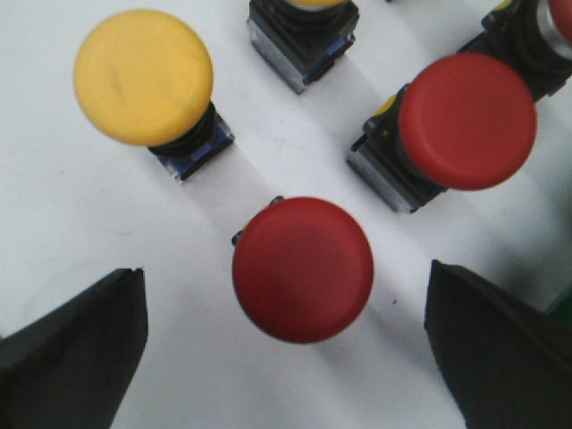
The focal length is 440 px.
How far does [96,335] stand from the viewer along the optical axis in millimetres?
82

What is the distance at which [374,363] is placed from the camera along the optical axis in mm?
187

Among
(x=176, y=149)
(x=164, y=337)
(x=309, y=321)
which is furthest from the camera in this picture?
(x=164, y=337)

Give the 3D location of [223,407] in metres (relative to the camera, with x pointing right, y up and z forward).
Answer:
(-0.026, -0.087, 0.182)

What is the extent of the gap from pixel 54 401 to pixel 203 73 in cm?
8.7

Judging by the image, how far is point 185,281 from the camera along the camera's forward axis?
0.187 metres

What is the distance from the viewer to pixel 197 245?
189 millimetres

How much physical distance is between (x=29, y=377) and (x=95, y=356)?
20 mm

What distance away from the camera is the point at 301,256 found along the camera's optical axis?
0.116 m

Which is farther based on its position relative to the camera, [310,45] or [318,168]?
[318,168]

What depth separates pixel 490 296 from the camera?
0.281 ft

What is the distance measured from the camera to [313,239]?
117mm

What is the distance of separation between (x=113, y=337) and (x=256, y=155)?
0.383 feet

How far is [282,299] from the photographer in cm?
11.5

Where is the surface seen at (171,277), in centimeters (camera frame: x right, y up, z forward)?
(-4.9, -3.5, 18.6)

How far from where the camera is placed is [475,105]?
122mm

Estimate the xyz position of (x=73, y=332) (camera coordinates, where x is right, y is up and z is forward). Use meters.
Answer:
(-0.036, -0.023, 0.074)

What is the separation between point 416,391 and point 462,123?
122mm

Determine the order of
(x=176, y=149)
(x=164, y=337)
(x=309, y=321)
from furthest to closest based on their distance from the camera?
(x=164, y=337)
(x=176, y=149)
(x=309, y=321)

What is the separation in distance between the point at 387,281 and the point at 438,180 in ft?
0.260

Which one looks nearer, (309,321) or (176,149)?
(309,321)

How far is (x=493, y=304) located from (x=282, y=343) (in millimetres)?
118

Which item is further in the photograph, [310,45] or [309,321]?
[310,45]
